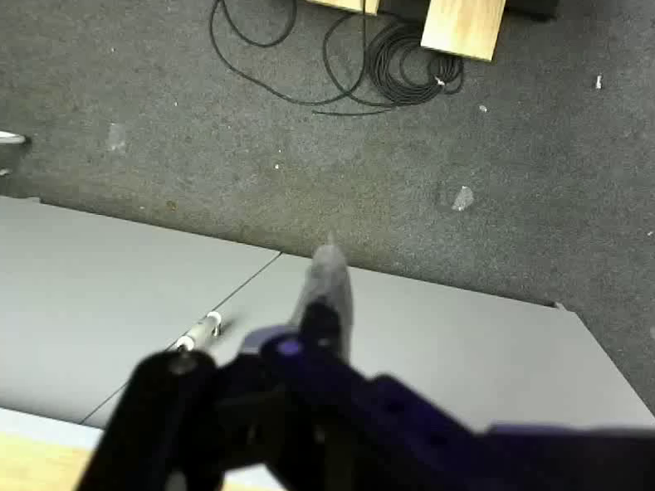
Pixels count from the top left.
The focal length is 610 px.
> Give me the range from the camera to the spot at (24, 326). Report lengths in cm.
71.7cm
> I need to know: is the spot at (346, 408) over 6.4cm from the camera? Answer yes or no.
yes
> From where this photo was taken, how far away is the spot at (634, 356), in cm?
121.3cm
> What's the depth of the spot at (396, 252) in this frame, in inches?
49.6in
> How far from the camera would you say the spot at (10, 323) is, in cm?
72.2cm
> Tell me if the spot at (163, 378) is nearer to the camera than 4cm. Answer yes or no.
no
